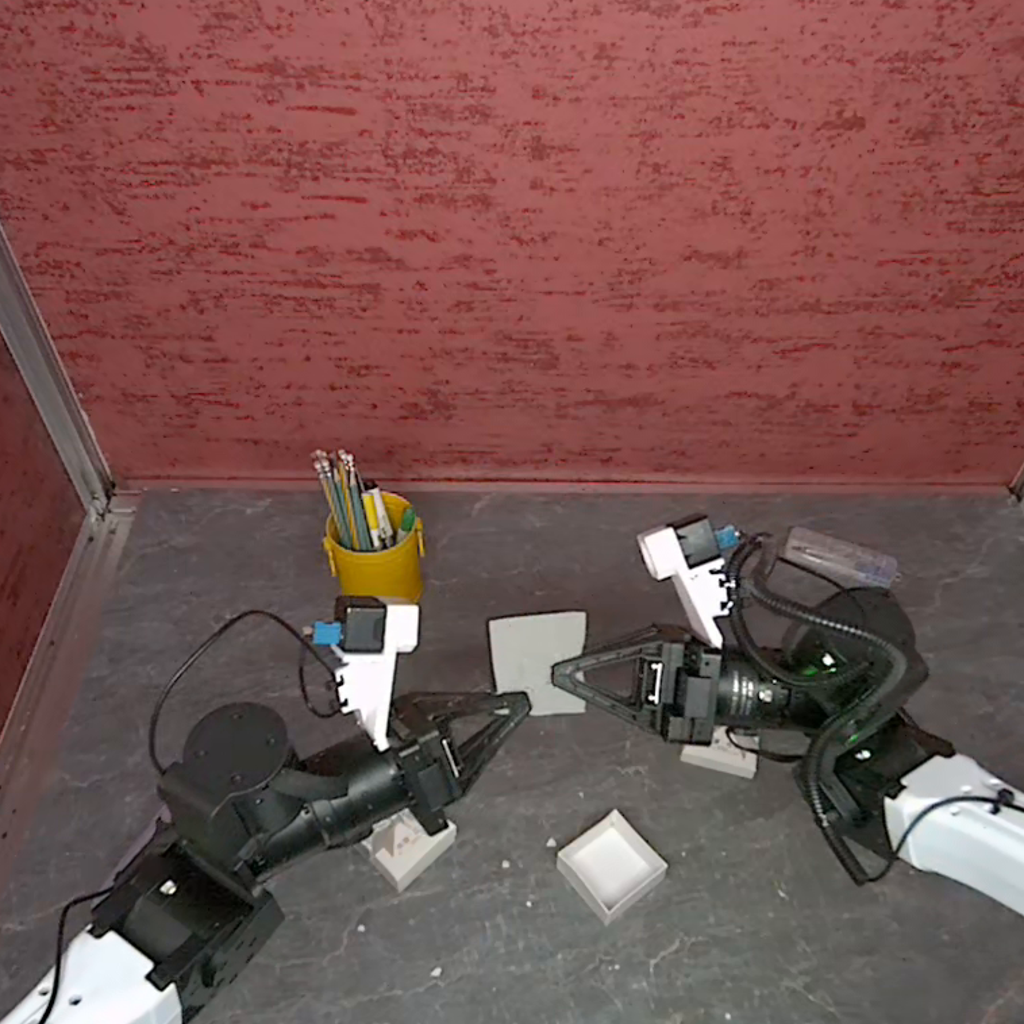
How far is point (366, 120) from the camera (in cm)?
89.9
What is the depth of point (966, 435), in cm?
121.0
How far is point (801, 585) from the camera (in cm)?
114.3
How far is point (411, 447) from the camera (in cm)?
122.3
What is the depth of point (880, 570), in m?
1.14
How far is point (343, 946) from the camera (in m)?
0.88
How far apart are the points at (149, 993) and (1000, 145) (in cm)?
98.8
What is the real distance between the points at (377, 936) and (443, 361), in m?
0.61
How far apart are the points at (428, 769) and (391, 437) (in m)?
0.69
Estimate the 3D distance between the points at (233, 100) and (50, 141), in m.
0.19
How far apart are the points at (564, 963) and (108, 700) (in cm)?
54.9
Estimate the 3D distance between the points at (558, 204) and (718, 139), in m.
0.16
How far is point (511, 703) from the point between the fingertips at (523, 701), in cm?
1.3
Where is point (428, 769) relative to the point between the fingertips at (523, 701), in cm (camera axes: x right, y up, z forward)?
-5.7, -3.2, -7.3
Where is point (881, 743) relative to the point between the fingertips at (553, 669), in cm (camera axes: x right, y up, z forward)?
21.7, -4.8, -1.8
